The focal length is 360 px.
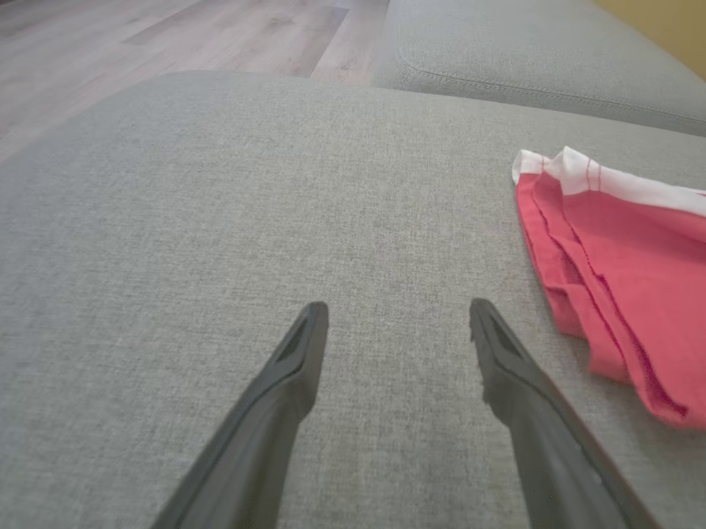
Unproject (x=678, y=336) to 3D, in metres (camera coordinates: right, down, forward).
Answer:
(0.116, 0.026, 0.112)

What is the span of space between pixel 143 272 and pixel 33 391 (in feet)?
0.178

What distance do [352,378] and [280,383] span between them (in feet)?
0.167

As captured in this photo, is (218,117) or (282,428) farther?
(218,117)

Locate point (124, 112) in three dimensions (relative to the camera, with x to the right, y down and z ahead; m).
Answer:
(-0.160, -0.107, 0.272)

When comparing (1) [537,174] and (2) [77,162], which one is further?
(2) [77,162]

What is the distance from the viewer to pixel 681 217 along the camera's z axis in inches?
5.63

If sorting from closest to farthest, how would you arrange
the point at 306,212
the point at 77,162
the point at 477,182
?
the point at 306,212, the point at 477,182, the point at 77,162

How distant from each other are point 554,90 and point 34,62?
61.94 inches

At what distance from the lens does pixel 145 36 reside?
1.455 m

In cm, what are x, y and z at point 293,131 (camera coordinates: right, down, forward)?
(-3.8, -8.7, 24.4)

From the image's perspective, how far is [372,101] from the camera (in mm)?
293

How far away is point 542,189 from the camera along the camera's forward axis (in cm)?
17.9

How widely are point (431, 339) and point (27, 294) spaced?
16.0 cm

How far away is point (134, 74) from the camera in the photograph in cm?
119.2

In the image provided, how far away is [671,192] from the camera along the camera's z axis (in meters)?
0.146

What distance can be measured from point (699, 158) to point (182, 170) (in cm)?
36.6

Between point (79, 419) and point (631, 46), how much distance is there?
0.792m

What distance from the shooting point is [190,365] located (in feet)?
0.423

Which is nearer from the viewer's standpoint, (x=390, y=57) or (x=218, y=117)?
(x=218, y=117)

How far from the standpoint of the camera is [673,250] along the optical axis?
146mm

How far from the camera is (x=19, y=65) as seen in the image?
1228mm

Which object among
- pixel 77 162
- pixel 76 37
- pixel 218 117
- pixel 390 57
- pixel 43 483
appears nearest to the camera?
pixel 43 483
